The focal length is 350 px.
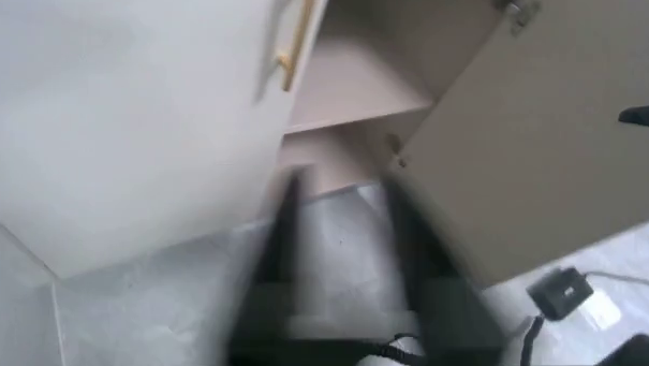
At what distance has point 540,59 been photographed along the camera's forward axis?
57.2 centimetres

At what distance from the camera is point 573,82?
0.547 meters

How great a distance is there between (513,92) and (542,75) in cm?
5.4

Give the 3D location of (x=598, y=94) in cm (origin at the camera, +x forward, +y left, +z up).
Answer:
(52.8, -41.2, 13.2)

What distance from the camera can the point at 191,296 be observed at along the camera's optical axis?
77.4cm

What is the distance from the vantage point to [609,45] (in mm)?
500

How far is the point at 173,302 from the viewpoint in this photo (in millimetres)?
755

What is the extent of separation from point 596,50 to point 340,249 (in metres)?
0.682

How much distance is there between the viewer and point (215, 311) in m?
0.775

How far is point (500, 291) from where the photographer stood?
0.986 m

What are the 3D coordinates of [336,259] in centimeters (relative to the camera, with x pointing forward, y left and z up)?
(94.3, -3.2, -20.7)

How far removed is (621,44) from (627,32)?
0.015m

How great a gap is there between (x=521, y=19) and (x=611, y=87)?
17.2 centimetres

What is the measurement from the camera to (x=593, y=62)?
1.704 ft

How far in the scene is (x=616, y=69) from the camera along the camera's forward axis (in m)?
0.503

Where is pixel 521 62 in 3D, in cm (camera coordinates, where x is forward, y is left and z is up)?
(59.5, -33.4, 20.3)

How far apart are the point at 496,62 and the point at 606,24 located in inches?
6.36
